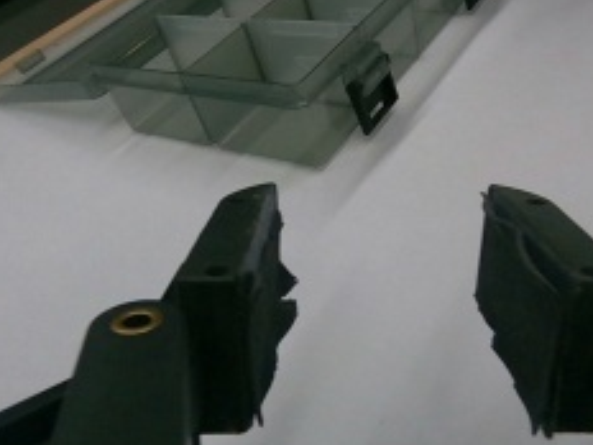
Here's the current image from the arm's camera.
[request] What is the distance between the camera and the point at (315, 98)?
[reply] 219 mm
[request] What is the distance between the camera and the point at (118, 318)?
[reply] 79 mm
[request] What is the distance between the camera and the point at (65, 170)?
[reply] 302 mm
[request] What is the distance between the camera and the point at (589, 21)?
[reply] 271 mm
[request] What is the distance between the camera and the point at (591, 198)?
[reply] 188 mm
